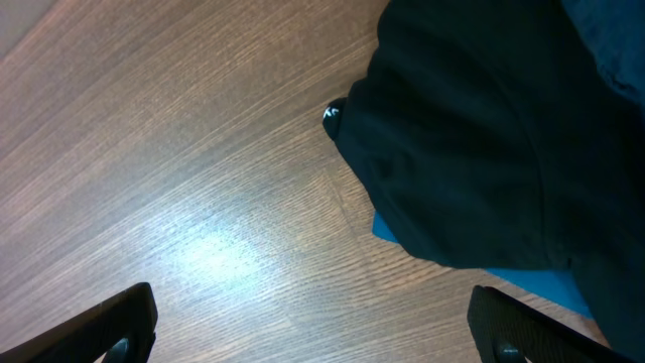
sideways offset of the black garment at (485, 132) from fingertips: 9.6 cm right
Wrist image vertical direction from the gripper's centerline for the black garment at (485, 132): up
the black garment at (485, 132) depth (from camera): 18.9 cm
